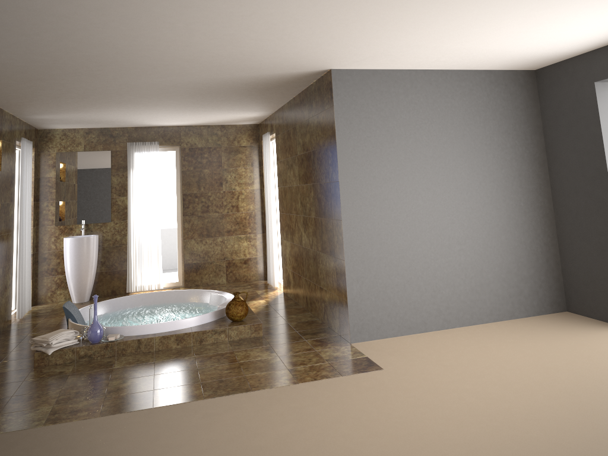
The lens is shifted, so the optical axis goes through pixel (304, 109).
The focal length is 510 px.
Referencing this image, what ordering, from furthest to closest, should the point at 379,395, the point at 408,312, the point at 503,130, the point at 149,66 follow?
the point at 503,130 > the point at 408,312 > the point at 149,66 > the point at 379,395

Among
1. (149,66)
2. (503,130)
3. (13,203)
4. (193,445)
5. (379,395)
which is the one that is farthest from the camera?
(13,203)

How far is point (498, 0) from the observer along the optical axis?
3308mm

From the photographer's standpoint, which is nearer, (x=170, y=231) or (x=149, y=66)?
(x=149, y=66)

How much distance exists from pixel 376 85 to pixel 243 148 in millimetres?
3900

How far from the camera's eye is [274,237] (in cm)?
742

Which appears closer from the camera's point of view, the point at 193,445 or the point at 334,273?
the point at 193,445

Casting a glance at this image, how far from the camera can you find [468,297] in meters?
4.92

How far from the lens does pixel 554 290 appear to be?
5180 millimetres

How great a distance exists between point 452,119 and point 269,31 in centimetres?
242

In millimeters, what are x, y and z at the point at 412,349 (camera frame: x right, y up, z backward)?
(911, -2001, -4289)

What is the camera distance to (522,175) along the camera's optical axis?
17.4 feet

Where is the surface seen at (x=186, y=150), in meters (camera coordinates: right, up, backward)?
(-1.88, -0.65, -8.18)

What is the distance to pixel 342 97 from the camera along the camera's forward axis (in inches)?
193

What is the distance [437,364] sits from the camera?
3.91m

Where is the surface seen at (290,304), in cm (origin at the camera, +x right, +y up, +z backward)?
(-16, -237, -624)

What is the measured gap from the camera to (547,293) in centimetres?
515

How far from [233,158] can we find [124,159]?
1.68 m

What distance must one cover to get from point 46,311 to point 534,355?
19.4 feet

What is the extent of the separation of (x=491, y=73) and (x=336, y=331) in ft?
9.98

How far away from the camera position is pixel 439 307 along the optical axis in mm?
4820

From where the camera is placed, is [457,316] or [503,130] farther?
[503,130]

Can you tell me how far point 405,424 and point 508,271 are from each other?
8.42ft
